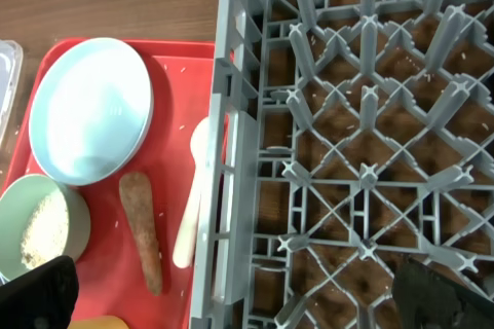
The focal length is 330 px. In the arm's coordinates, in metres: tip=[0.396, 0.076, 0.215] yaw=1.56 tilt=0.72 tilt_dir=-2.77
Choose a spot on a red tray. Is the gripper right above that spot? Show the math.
Red tray: at (113, 294)
Going straight down, the gripper lands at: (311, 242)
Error right in the picture ≈ -0.215 m
Error up in the picture ≈ -0.059 m
Picture right, in the arm's axes = (cos(yaw), sin(yaw)) = (cos(1.56), sin(1.56)) = (0.011, 1.000)
Picture up, in the arm's axes = (-sin(yaw), cos(yaw)) = (-1.000, 0.011)
Move = error right × picture right + error up × picture up = -0.215 × (0.011, 1.000) + (-0.059) × (-1.000, 0.011) = (0.057, -0.216) m
New position = tip + move = (0.396, 0.076) + (0.057, -0.216) = (0.453, -0.140) m
Distance to move = √(0.057² + (-0.216)²) = 0.223 m
Lined up (within 0.02 m)? 0.223 ≥ 0.02, so no
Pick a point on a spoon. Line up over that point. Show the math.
Spoon: at (187, 235)
Going straight down, the gripper lands at: (311, 242)
Error right in the picture ≈ -0.124 m
Error up in the picture ≈ 0.005 m
Picture right, in the arm's axes = (cos(yaw), sin(yaw)) = (cos(1.56), sin(1.56)) = (0.011, 1.000)
Picture up, in the arm's axes = (-sin(yaw), cos(yaw)) = (-1.000, 0.011)
Move = error right × picture right + error up × picture up = -0.124 × (0.011, 1.000) + 0.005 × (-1.000, 0.011) = (-0.006, -0.124) m
New position = tip + move = (0.396, 0.076) + (-0.006, -0.124) = (0.390, -0.048) m
Distance to move = √((-0.006)² + (-0.124)²) = 0.124 m
Already lined up (within 0.02 m)? 0.124 ≥ 0.02, so no
